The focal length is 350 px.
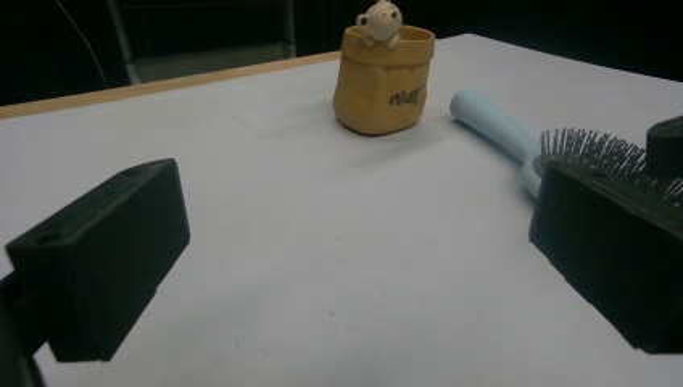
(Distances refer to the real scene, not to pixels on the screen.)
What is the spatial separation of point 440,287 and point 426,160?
0.127m

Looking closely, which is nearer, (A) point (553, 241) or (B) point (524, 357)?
(A) point (553, 241)

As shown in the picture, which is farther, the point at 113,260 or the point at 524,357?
the point at 524,357

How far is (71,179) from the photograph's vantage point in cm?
23.3

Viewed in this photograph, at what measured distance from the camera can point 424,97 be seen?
314mm

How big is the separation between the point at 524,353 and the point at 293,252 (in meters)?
0.117

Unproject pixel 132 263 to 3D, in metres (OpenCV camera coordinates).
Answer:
(-0.041, 0.014, 0.069)

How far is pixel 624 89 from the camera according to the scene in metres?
0.437

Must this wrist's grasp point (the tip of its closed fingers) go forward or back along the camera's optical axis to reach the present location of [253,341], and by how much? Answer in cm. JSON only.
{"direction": "forward", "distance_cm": 3.9}

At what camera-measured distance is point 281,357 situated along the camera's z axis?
14.1 centimetres

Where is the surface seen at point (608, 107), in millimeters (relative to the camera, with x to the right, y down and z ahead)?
(296, -97, 386)

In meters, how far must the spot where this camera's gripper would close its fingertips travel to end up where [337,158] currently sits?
0.165

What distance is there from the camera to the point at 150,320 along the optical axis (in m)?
0.152

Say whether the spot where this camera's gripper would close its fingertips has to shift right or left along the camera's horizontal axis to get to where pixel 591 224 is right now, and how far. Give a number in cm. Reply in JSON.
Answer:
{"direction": "right", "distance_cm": 4.6}

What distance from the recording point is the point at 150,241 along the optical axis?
74mm

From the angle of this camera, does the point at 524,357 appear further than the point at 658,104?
No

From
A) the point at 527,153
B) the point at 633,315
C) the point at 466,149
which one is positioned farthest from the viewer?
the point at 466,149

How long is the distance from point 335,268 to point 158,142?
0.193 metres

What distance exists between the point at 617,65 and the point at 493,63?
326 millimetres

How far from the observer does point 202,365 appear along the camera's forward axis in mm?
137

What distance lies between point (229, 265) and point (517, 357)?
0.459ft

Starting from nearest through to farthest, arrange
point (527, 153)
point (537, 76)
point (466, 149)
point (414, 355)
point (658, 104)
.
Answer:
point (414, 355)
point (527, 153)
point (466, 149)
point (658, 104)
point (537, 76)

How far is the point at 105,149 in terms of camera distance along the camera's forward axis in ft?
0.881

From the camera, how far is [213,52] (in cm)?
162.9

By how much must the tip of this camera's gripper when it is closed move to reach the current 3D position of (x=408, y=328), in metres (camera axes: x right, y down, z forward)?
(0.025, 0.064, 0.047)

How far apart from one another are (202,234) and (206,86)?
251 millimetres

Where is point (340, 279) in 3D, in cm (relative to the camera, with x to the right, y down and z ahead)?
(-0.1, 4.3, 17.5)
